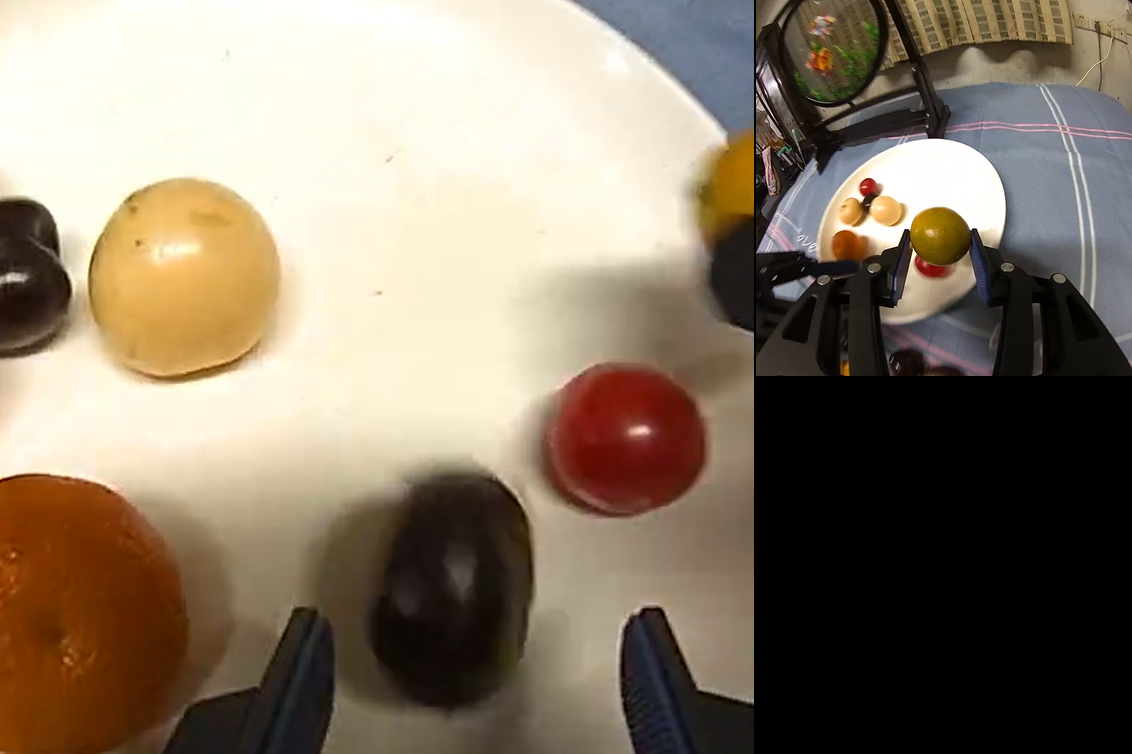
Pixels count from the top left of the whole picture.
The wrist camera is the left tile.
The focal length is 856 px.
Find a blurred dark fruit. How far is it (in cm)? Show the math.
Location: (451, 593)
Edge pixels: (426, 707), (484, 473)
Apparent size = √((484 - 426)² + (707 - 473)²) = 241 px
Actual size ≈ 3.8 cm
Depth = focal length · actual size / apparent size = 856 · 3.8 / 241 = 13.5 cm
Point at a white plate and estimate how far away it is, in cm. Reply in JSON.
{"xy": [417, 58], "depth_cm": 21.9}
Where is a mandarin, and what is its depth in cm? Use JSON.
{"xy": [46, 615], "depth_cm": 10.7}
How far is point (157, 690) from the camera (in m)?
0.119
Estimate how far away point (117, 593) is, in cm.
11.4
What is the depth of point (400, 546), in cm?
13.2
